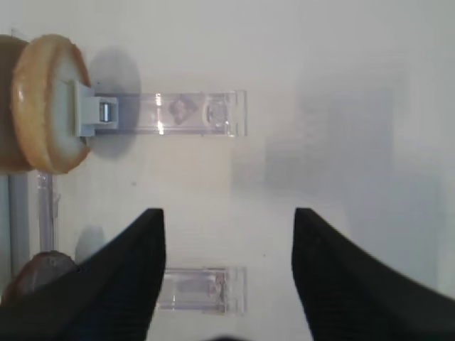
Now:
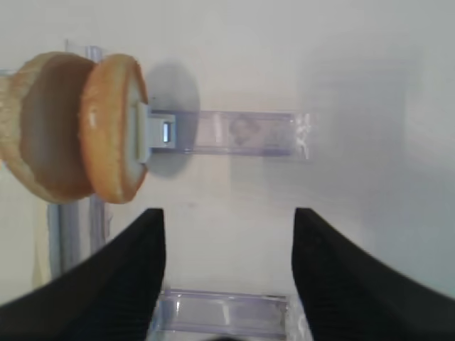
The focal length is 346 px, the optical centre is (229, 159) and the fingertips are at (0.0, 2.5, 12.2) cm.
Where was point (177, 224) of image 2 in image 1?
[121, 203]
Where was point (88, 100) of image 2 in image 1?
[18, 72]
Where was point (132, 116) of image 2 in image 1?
[65, 91]
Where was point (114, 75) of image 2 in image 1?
[43, 49]
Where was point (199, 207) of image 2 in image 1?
[142, 185]
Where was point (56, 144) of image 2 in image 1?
out of view
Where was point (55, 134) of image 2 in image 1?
out of view
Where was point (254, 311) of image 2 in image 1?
[195, 284]
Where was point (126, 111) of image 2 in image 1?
[53, 82]
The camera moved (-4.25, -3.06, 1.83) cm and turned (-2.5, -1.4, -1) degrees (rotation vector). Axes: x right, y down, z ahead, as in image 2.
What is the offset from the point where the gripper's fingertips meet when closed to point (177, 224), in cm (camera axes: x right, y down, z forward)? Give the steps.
Same point in image 1: (121, 203)
Lens distortion: small
Without the rotation = (121, 203) rotated by (2.5, 1.4, 1) degrees = (130, 186)
Disparity in x = 130 - 177 = -47 px
Pixels from centre = 130 - 229 = -99 px
Depth = (focal length · move right - pixels from centre · move ahead) / disparity = (346 · (-4.25) - (-99) · 1.83) / (-47) = (-1470.5 - (-181.17)) / (-47) = -1289.33 / (-47) = 27.4 cm
Right of the camera = (x - centre x) · depth / focal length = (177 - 229) · 27.4 / 346 = -4.1 cm
Down from the camera = (y - centre y) · depth / focal length = (224 - 159) · 27.4 / 346 = 5.1 cm
From the fingertips = (right, down, depth) - fingertips = (-4.1, 5.1, 27.4) - (0.0, 2.5, 12.2) = (-4.1, 2.6, 15.2) cm
Is that point where the fingertips would close? no
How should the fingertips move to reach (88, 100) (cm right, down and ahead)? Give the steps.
Same point in image 1: (18, 72)
Lens distortion: small
Without the rotation = (18, 72) rotated by (2.5, 1.4, 1) degrees = (29, 54)
Disparity in x = 29 - 88 = -59 px
Pixels from centre = 29 - 229 = -200 px
Depth = (focal length · move right - pixels from centre · move ahead) / disparity = (346 · (-4.25) - (-200) · 1.83) / (-59) = (-1470.5 - (-366)) / (-59) = -1104.5 / (-59) = 18.7 cm
Right of the camera = (x - centre x) · depth / focal length = (88 - 229) · 18.7 / 346 = -7.6 cm
Down from the camera = (y - centre y) · depth / focal length = (100 - 159) · 18.7 / 346 = -3.2 cm
From the fingertips = (right, down, depth) - fingertips = (-7.6, -3.2, 18.7) - (0.0, 2.5, 12.2) = (-7.6, -5.7, 6.5) cm
Is that point where the fingertips would close? no
